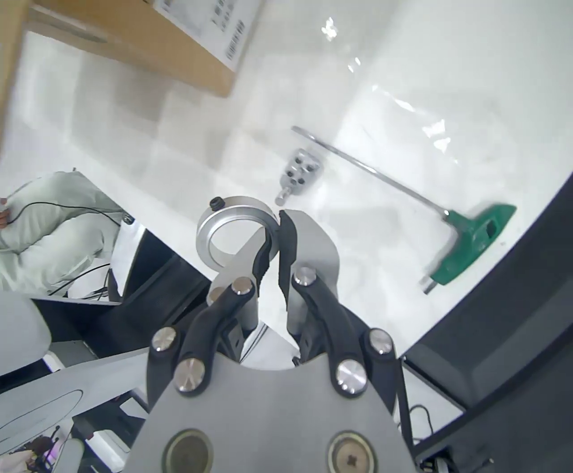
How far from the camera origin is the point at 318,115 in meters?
0.193

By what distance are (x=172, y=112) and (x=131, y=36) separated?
5.30 inches

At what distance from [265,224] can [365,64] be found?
6.44 inches

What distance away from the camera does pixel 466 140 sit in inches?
6.04

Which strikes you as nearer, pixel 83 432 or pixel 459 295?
pixel 459 295

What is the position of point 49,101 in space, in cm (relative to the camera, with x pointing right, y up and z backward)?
(-41.4, 22.9, -35.3)

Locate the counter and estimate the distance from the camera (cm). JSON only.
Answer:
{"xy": [402, 89], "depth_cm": 16.4}

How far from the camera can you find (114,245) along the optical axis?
2.404 ft

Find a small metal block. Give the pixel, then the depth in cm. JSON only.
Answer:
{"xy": [301, 169], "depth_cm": 19.2}

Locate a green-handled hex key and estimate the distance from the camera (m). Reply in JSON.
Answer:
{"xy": [390, 179], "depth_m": 0.179}

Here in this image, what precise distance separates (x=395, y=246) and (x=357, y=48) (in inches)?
6.81

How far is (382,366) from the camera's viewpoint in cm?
6.2

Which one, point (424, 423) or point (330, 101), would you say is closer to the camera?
point (330, 101)

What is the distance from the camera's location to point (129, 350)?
55.6 cm

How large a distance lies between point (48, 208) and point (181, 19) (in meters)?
0.809

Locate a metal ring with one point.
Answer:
(236,207)

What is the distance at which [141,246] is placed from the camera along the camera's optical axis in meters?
0.661

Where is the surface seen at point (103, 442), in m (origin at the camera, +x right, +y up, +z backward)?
(-0.987, -1.236, -1.071)

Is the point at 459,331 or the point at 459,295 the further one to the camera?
the point at 459,331

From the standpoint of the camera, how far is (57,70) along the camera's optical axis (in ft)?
1.088

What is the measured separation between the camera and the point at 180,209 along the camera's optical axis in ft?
0.908
